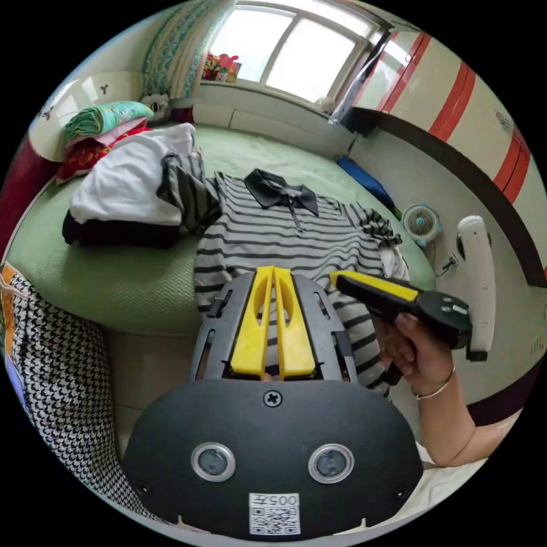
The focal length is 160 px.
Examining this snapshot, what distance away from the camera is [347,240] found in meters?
0.51

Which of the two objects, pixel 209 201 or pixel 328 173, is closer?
pixel 209 201

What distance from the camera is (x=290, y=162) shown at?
2.962ft

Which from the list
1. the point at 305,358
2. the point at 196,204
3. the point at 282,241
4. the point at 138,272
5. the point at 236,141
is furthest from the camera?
the point at 236,141

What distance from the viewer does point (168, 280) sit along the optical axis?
290 mm

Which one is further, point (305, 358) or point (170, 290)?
point (170, 290)

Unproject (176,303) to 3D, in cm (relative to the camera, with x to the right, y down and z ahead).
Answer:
(-20.1, 5.5, 28.7)

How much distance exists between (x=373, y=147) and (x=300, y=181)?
1533 millimetres

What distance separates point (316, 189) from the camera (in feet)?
2.38

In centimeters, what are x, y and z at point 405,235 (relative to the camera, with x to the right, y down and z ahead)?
(95.5, -30.7, 91.8)

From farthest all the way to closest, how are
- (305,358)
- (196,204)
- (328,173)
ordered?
(328,173), (196,204), (305,358)

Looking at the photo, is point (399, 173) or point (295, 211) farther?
point (399, 173)

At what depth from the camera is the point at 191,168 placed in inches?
13.80

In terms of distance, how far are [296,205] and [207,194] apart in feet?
1.11

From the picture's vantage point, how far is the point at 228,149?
0.73 metres

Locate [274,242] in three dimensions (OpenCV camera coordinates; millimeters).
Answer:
(0, -90, 412)

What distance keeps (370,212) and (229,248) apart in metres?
0.61

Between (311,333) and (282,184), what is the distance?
2.192ft

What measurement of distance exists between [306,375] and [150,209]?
14.79 inches

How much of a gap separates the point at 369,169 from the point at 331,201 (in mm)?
1404

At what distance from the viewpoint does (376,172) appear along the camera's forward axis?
130.4 centimetres

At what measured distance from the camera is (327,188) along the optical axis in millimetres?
796

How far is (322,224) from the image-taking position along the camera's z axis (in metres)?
0.54
